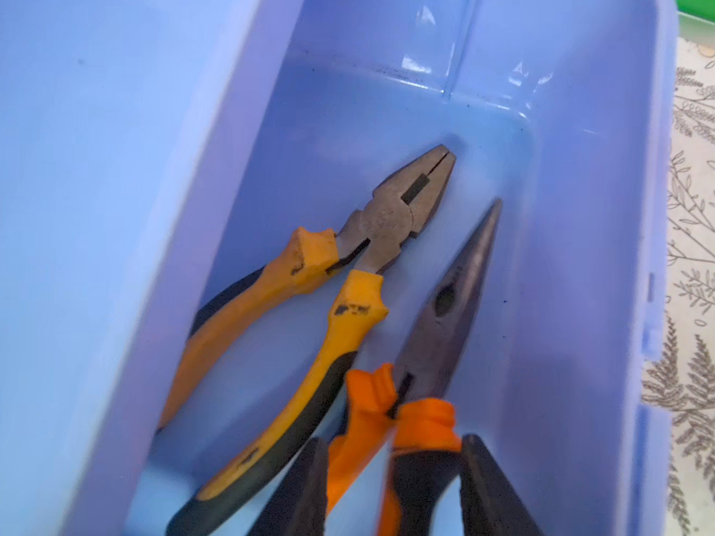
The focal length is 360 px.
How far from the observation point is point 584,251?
0.10 meters

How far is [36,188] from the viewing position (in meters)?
0.08

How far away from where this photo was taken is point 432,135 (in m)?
0.16

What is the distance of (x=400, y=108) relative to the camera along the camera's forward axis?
166 millimetres

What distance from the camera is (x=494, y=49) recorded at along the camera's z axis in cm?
13.4

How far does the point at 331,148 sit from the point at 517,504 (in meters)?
0.14

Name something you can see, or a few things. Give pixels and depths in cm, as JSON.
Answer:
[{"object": "long-nose pliers", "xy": [447, 318], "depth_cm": 13.2}]

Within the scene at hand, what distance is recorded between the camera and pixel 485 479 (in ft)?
0.25

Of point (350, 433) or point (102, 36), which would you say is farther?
point (350, 433)

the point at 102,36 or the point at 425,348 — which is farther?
the point at 425,348

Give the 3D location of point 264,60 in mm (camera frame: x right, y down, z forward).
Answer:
(-19, -40, 76)

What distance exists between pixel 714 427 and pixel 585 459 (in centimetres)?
10.7

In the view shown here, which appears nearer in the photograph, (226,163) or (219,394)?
(226,163)

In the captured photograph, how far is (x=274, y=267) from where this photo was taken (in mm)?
140

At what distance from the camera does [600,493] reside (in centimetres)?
7.8

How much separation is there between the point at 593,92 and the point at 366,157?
0.297 feet

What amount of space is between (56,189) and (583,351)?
131 mm

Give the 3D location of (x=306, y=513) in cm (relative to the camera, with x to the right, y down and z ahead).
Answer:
(-1.0, 4.7, 7.9)
